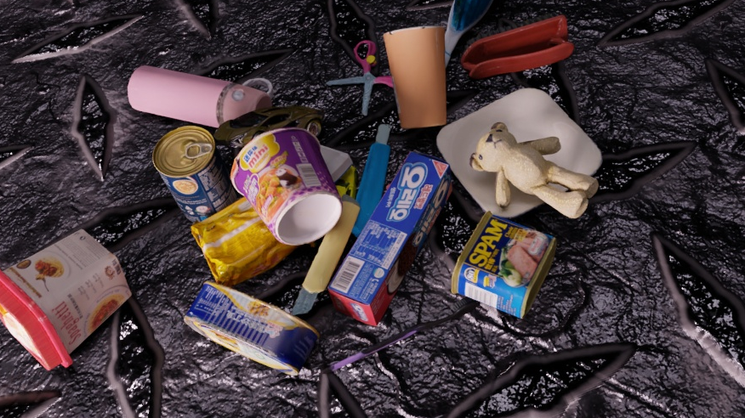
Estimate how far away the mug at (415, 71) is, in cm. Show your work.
Edge pixels: (414, 27), (421, 128)
Actual size ≈ 12.8 cm
Size in pixels = √((421 − 414)² + (128 − 27)²) = 101 px
Focal length ≈ 780 px
Depth = focal length × actual size / size in pixels = 780 × 12.8 / 101 = 98.9 cm
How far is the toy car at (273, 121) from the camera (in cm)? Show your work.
Edge pixels: (215, 131), (322, 119)
Actual size ≈ 13.8 cm
Size in pixels = √((322 − 215)² + (131 − 119)²) = 108 px
Depth = focal length × actual size / size in pixels = 780 × 13.8 / 108 = 99.7 cm
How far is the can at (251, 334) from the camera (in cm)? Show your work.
Edge pixels: (193, 300), (309, 355)
Actual size ≈ 13.9 cm
Size in pixels = √((309 − 193)² + (355 − 300)²) = 128 px
Depth = focal length × actual size / size in pixels = 780 × 13.9 / 128 = 84.7 cm
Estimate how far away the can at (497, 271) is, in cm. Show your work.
Edge pixels: (463, 250), (543, 280)
Actual size ≈ 9.3 cm
Size in pixels = √((543 − 463)² + (280 − 250)²) = 85 px
Depth = focal length × actual size / size in pixels = 780 × 9.3 / 85 = 85.3 cm
